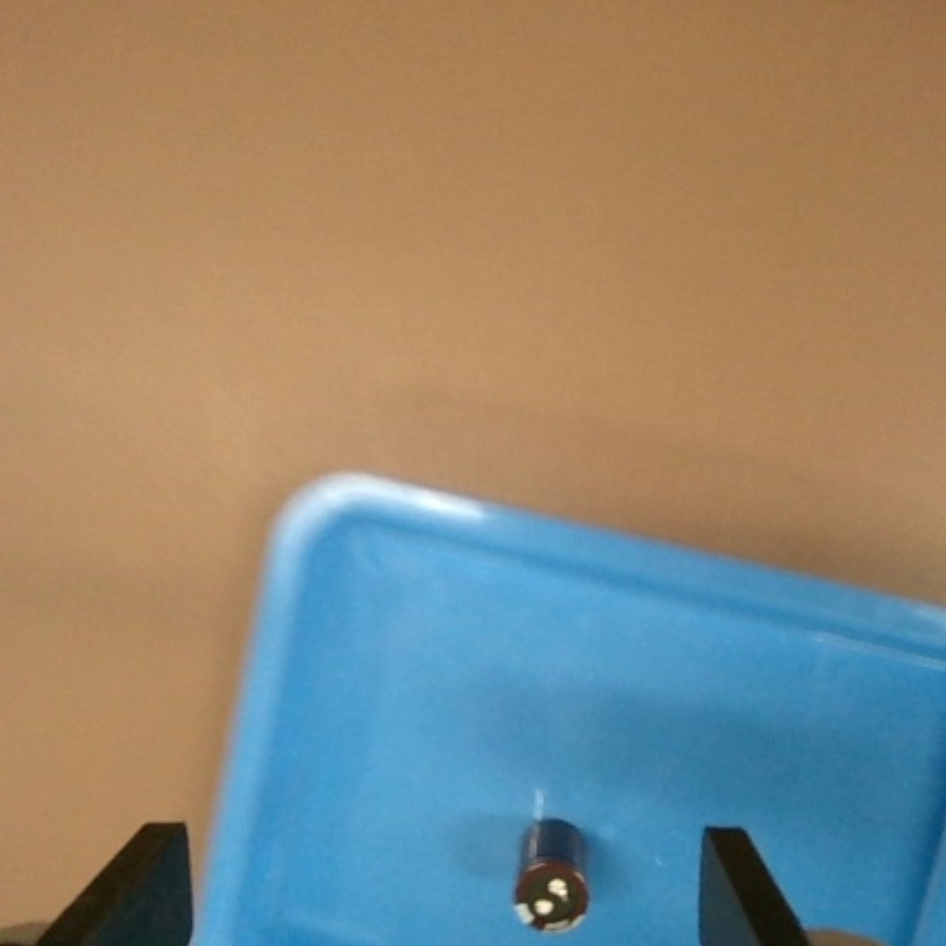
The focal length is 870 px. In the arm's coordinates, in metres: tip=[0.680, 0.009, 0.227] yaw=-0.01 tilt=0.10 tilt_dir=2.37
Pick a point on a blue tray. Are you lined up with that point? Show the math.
Blue tray: at (475, 669)
Where the gripper would land: (513, 679)
Error right in the image ≈ -0.016 m
Error up in the image ≈ 0.005 m
Image right, in the arm's axes = (cos(yaw), sin(yaw)) = (cos(-0.01), sin(-0.01)) = (1.000, -0.010)
Image up, in the arm's axes = (-sin(yaw), cos(yaw)) = (0.010, 1.000)
Move = error right × image right + error up × image up = -0.016 × (1.000, -0.010) + 0.005 × (0.010, 1.000) = (-0.016, 0.005) m
Goal = tip + move = (0.680, 0.009) + (-0.016, 0.005) = (0.664, 0.014) m
Length of the move = √((-0.016)² + 0.005²) = 0.017 m
Lined up (within 0.02 m)? 0.017 < 0.02, so yes
